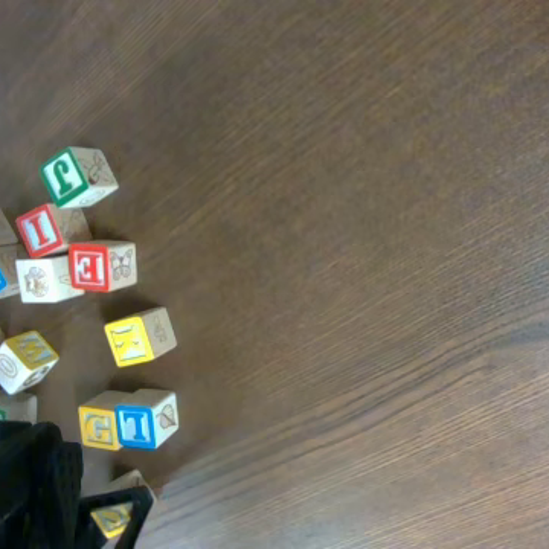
If detections are sorted by top-left-origin y in ascending order, which comes first, the green-faced cube at (77, 174) or the red-faced cube at (99, 258)?
=> the green-faced cube
Reading the image line by line, starting at the top like a page of text, which of the green-faced cube at (77, 174) or the red-faced cube at (99, 258) comes earlier?
=> the green-faced cube
For someone standing in front of the camera and facing it, is the red-faced cube at (99, 258) to their right or left?
=> right
Suppose the red-faced cube at (99, 258) stays put and the gripper edges left from the camera's view. Does the gap between them shrink?
=> yes
Suppose the picture is rotated 360 degrees. Which side of the gripper would the green-faced cube at (77, 174) then be on, left or right?
=> left
